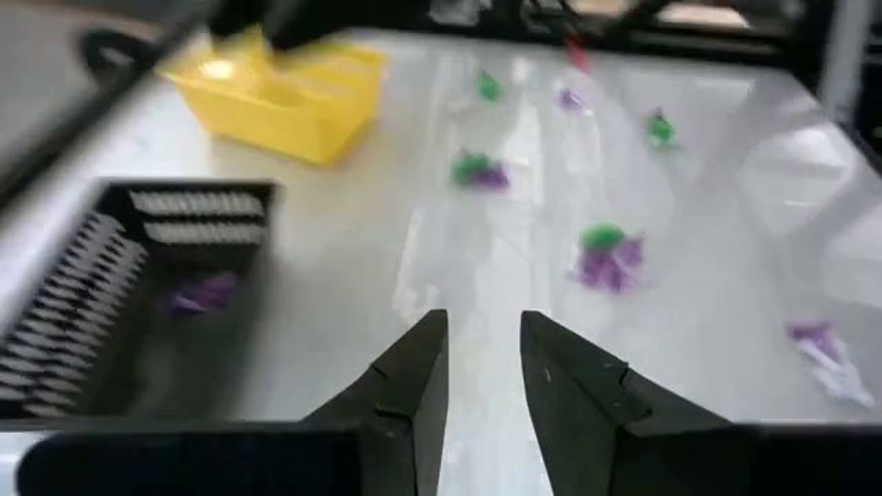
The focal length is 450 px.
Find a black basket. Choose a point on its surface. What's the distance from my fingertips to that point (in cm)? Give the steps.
Where the fingertips would meet: pixel (486, 330), depth ≈ 11.0 cm
Black basket: pixel (167, 233), depth ≈ 29.9 cm
Ahead = object depth − fingertip depth = 29.9 − 11.0 = 18.9 cm
Right of the fingertips ≈ -19.8 cm
Down from the fingertips ≈ -3.2 cm
Distance = √(ahead² + right² + down²) = √(18.9² + (-19.8)² + (-3.2)²) = 27.6 cm
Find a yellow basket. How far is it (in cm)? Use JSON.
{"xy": [295, 88], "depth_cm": 43.6}
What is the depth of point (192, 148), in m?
0.383
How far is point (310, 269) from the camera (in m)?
0.307
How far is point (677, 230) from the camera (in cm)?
35.0
